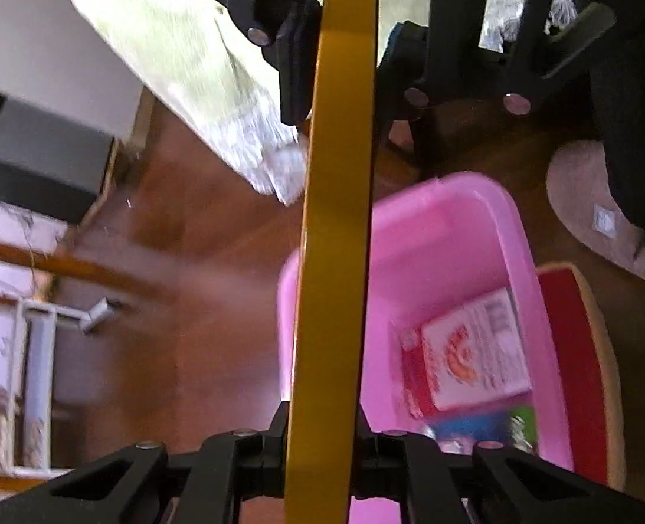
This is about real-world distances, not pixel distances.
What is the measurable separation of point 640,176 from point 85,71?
6.694ft

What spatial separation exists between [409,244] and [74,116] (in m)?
1.75

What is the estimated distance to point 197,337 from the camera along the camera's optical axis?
1000 mm

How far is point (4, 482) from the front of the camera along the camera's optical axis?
106.7 centimetres

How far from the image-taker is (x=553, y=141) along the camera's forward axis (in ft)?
1.70

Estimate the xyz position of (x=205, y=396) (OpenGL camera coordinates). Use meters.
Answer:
(-0.259, -0.293, -0.914)

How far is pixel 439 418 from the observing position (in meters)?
0.31

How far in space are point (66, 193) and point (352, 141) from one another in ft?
5.66

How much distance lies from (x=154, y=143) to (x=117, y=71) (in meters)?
0.51

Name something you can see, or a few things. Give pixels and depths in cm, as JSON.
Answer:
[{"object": "pink bin", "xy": [517, 233], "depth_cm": 22.1}]

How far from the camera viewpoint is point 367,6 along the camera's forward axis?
98 mm

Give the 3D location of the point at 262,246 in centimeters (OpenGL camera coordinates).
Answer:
(-12.6, 3.4, -92.2)

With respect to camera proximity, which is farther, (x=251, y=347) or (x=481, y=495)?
(x=251, y=347)

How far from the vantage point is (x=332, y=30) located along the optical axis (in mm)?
97

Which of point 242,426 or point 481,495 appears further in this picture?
point 242,426

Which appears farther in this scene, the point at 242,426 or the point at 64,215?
the point at 64,215

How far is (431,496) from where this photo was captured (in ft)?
0.23

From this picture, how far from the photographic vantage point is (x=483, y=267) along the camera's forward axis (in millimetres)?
313
